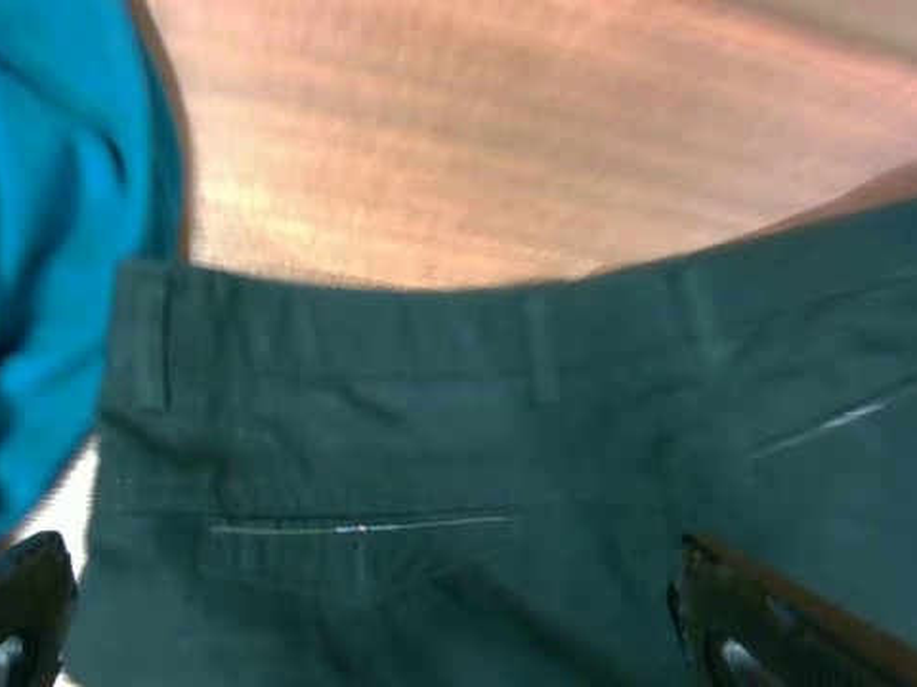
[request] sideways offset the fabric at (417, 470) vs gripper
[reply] right by 0.7 in
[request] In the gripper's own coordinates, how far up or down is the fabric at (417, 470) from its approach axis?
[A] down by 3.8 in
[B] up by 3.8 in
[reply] A
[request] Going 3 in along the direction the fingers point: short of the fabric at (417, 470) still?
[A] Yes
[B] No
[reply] A
